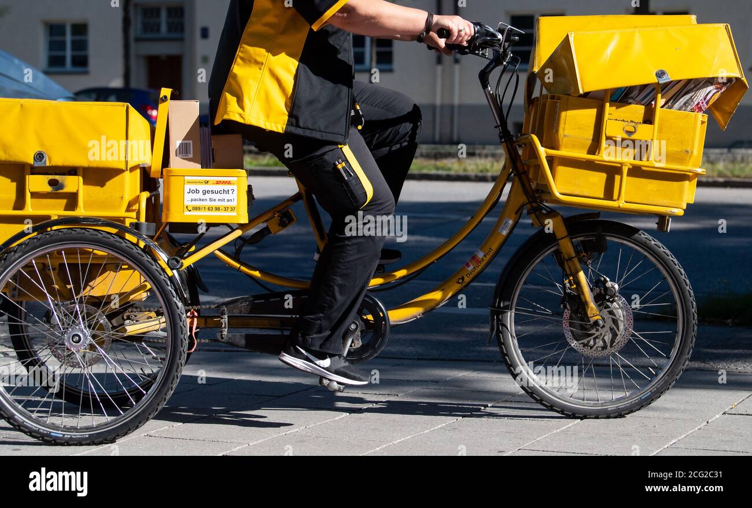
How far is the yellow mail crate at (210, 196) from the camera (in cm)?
729.7
